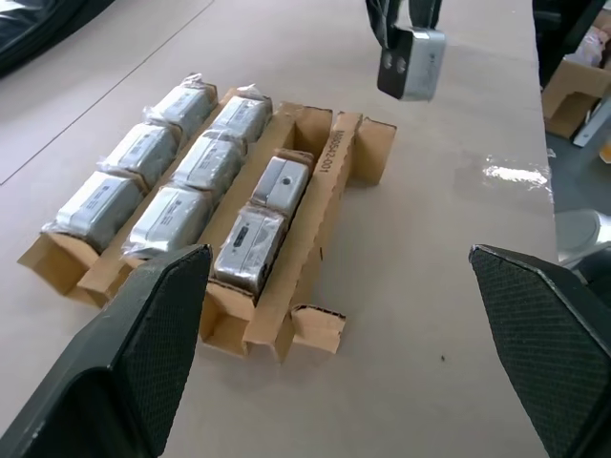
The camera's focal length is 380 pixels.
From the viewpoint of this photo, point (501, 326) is 9 cm away.
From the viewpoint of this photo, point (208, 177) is 21 cm away.
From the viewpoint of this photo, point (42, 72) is 35 cm away.
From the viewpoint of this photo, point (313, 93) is 34 cm away.
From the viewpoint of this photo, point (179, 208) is 20 cm away.
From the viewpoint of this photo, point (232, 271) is 18 cm away.
